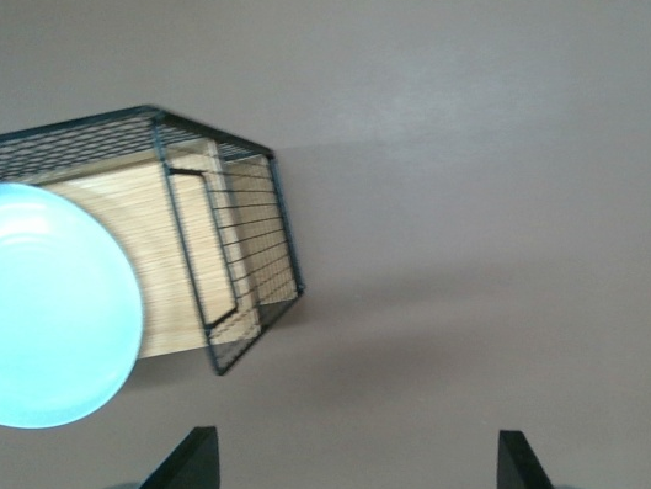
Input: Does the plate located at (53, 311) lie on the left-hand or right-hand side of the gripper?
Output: left
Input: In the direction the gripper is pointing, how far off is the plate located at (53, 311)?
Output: 0.208 m
